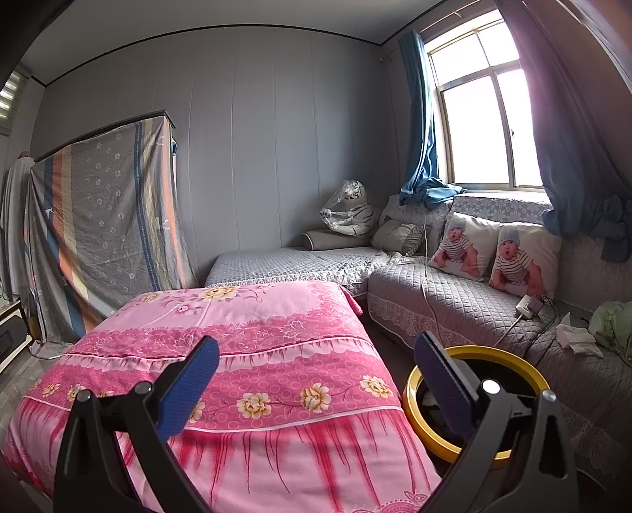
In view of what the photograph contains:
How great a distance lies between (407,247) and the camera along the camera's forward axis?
1.705 m

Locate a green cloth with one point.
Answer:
(614, 320)

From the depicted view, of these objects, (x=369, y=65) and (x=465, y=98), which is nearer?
(x=465, y=98)

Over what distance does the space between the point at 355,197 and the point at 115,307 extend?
2206 mm

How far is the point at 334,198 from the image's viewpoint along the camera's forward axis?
6.651 ft

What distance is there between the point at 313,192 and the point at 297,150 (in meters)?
0.439

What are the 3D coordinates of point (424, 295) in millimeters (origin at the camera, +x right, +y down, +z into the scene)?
(471, 122, 974)

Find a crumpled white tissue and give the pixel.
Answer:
[574,336]

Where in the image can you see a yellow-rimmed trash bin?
(525, 359)

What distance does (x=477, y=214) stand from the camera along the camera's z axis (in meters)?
1.302

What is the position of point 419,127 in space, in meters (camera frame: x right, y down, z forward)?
(0.890, -1.207, 1.694)

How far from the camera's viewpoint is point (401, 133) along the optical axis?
227.5cm

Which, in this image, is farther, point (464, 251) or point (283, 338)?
point (464, 251)

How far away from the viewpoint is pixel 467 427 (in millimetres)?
56

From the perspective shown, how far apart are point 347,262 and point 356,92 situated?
6.498 ft

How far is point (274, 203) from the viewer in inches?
85.17

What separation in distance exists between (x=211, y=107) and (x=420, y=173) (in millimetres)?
1987

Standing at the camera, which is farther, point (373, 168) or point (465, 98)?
point (373, 168)

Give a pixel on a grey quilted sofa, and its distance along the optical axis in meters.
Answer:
(454,300), 0.858 meters

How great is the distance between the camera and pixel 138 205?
1306 millimetres

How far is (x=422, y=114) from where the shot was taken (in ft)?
5.341
